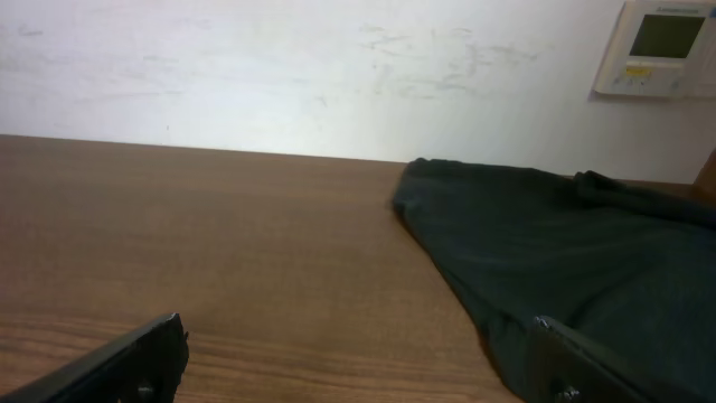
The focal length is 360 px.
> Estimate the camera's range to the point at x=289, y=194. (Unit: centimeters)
50.6
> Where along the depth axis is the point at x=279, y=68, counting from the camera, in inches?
22.0
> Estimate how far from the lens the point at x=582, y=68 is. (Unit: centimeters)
53.7
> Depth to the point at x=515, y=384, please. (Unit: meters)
0.264
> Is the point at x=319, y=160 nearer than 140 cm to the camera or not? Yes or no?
yes
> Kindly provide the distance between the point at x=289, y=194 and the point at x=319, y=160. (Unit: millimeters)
125
